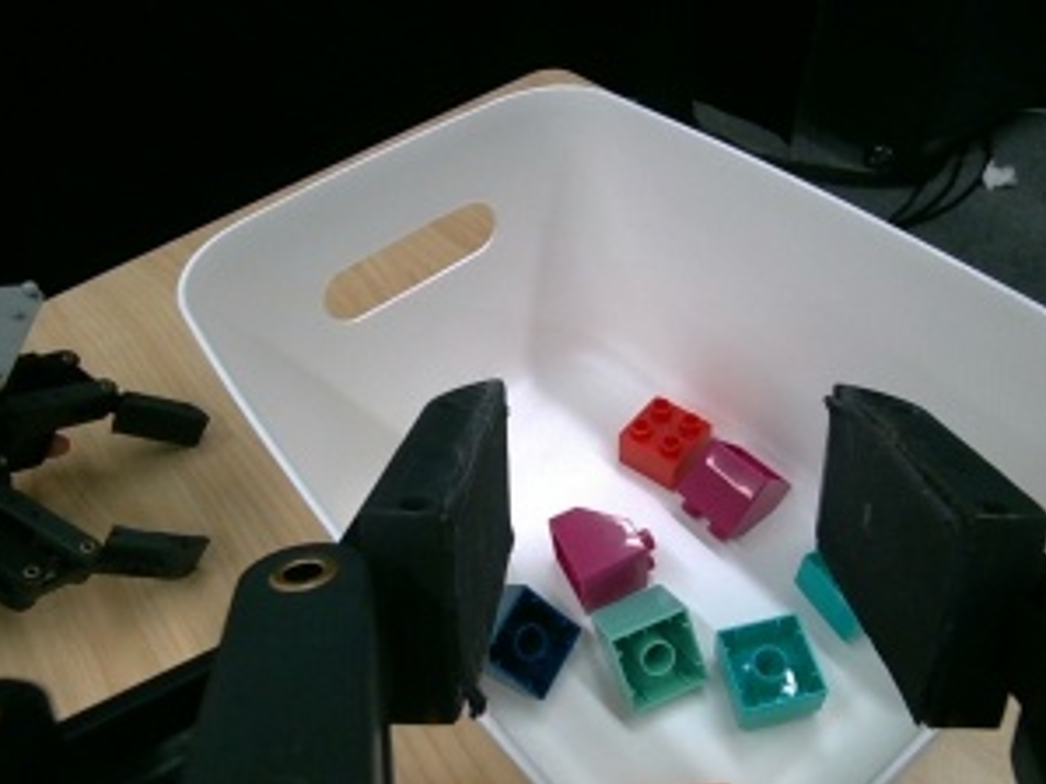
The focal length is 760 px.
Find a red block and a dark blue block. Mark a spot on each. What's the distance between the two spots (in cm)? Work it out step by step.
Red block: at (662, 435), depth ≈ 34.7 cm
Dark blue block: at (533, 638), depth ≈ 29.8 cm
Difference in the image plane ≈ 9.6 cm
Depth difference = 34.7 − 29.8 = 4.9 cm
Distance = √(difference in the image plane² + depth difference²) = √(9.6² + 4.9²) = 10.8 cm
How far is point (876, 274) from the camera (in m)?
0.247
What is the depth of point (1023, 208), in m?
1.523
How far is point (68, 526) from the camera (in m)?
0.307
